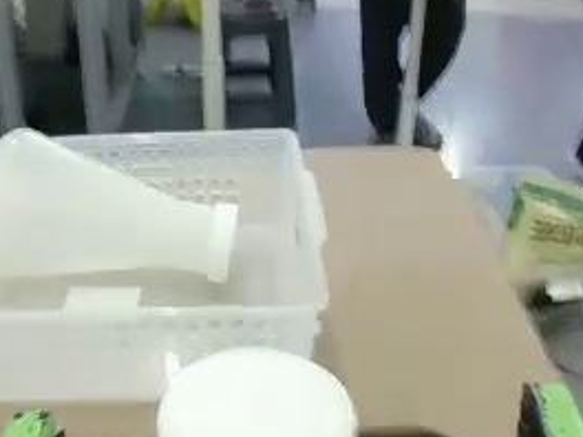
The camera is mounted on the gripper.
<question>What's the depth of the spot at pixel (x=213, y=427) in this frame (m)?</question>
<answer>0.20 m</answer>
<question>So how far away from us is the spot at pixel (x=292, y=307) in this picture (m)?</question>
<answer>0.40 m</answer>
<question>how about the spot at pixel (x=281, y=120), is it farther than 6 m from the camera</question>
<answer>no</answer>
